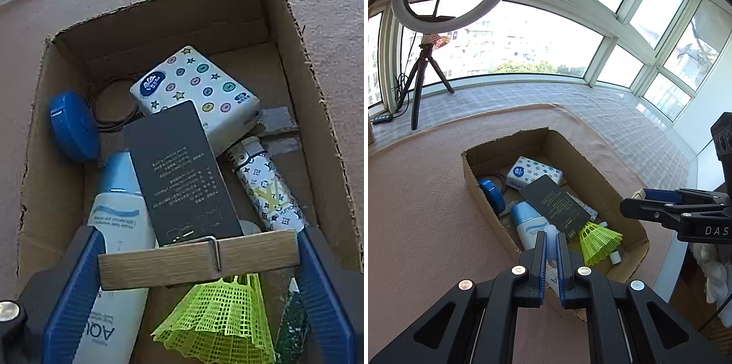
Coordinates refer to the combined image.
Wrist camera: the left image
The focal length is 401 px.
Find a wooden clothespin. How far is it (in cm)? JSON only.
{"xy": [195, 261], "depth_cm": 11.4}
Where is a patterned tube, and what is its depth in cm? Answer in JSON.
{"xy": [270, 184], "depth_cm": 22.7}
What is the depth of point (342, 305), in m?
0.078
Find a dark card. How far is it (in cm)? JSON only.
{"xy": [179, 180], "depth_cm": 22.1}
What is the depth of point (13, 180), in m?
0.301
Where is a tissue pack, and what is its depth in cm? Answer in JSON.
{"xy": [191, 89], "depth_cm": 24.6}
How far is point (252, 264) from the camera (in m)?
0.112
